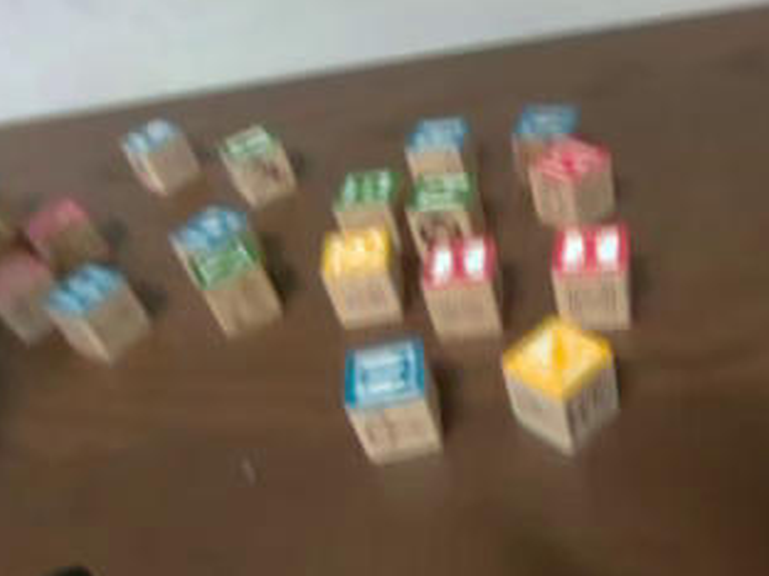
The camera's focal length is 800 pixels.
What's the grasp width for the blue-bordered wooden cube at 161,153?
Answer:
0.038 meters
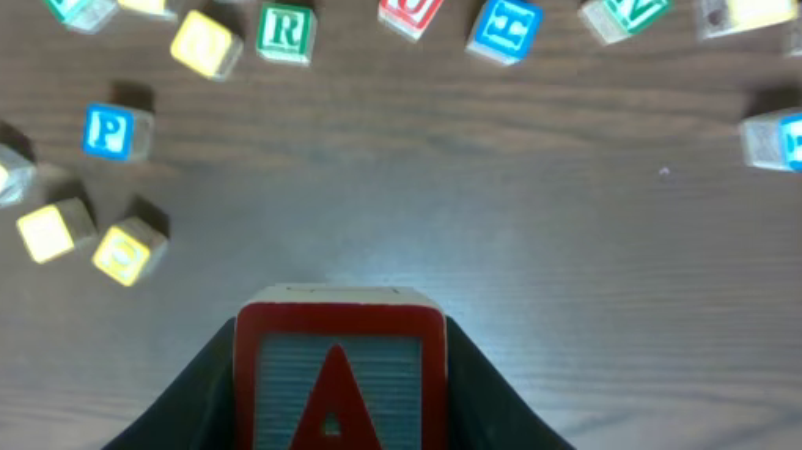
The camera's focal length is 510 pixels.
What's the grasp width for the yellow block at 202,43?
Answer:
0.032 meters
